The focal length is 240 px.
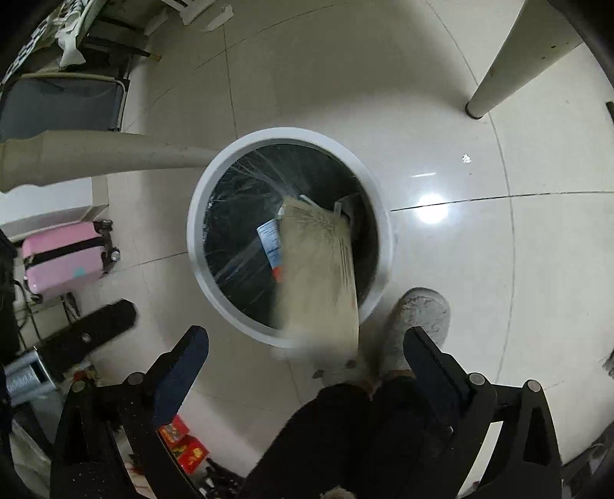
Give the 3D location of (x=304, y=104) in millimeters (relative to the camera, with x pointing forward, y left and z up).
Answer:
(352, -1, 274)

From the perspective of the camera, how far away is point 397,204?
34.4 centimetres

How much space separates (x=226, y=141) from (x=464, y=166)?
434mm

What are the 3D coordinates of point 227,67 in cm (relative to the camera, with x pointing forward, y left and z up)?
(37.8, 17.0, 43.2)

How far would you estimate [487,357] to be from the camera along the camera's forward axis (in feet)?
1.08

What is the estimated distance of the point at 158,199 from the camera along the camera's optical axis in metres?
0.49

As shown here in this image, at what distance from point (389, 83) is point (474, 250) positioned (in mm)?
307

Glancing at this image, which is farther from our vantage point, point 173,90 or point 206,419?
point 206,419

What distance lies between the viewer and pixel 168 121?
0.46 metres

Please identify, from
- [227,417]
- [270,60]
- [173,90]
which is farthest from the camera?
[227,417]

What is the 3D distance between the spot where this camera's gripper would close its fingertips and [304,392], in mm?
426

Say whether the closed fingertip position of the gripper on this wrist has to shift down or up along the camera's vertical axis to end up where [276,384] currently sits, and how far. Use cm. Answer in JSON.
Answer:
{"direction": "down", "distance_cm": 24.6}

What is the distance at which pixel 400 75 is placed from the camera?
282 millimetres

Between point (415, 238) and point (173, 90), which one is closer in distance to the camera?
point (415, 238)

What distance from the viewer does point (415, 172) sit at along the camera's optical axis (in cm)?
32.1

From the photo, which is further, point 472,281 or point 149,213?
point 149,213

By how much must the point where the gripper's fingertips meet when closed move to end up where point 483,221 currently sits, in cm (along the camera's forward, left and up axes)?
(16.5, -28.4, 10.0)

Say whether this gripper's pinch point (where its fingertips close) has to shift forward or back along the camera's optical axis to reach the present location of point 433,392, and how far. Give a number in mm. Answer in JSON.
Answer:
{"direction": "back", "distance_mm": 57}

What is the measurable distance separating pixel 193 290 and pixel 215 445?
77.9cm

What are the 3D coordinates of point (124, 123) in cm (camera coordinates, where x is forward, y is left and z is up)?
(52.9, 60.8, 46.9)

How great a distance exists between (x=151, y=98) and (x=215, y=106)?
12.09 inches

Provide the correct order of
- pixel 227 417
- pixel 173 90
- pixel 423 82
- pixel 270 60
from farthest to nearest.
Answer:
1. pixel 227 417
2. pixel 173 90
3. pixel 270 60
4. pixel 423 82

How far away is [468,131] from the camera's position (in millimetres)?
270

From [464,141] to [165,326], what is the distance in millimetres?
834

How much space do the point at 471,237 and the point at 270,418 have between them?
24.71 inches

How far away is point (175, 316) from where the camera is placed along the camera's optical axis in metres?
0.57

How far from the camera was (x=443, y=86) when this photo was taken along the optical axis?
0.26m
